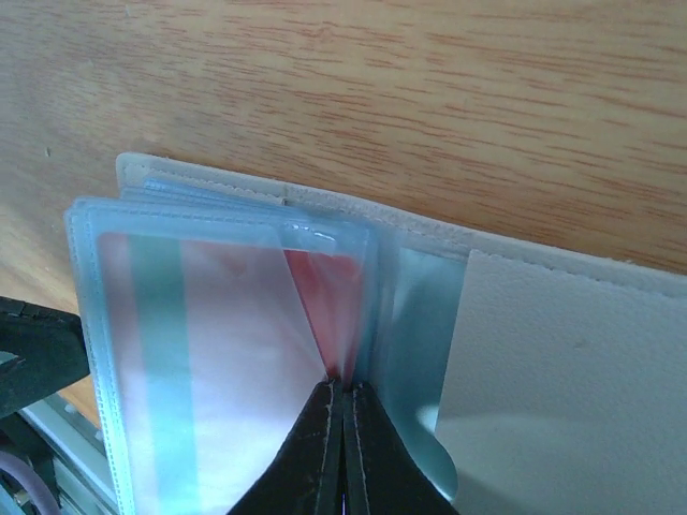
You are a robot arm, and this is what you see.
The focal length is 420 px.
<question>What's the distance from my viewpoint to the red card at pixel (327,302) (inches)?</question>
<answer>From the viewpoint of this photo, the red card at pixel (327,302) is 3.5 inches away.</answer>
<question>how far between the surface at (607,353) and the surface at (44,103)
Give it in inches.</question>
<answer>The Euclidean distance from the surface at (607,353) to the surface at (44,103) measures 6.8 inches.</answer>
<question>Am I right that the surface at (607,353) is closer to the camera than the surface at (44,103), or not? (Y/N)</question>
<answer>Y</answer>
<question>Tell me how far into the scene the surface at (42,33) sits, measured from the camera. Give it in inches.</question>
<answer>The camera is separated from the surface at (42,33) by 5.1 inches.</answer>
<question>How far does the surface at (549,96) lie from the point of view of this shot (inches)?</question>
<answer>The camera is separated from the surface at (549,96) by 2.5 inches.</answer>
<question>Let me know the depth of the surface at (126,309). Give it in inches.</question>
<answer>The distance between the lens and the surface at (126,309) is 3.8 inches.</answer>
